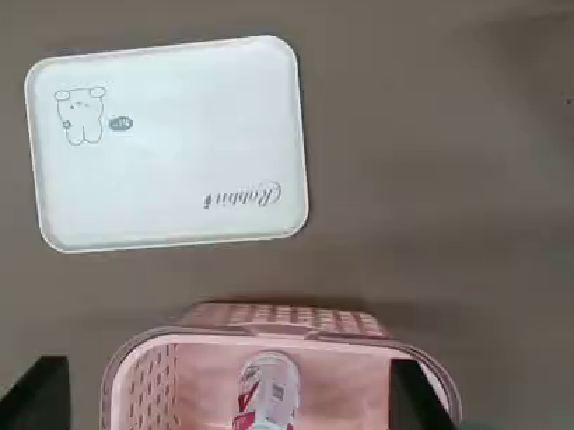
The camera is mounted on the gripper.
Operator: How far forward until the jaws are level with the bottle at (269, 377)?
Robot: Approx. 366mm
Operator: What lateral correction lines the TCP up with the bottle?
Robot: Right by 10mm
Operator: Find the gripper-frame vertical offset from the pointing axis to the bottle.
Robot: Down by 184mm
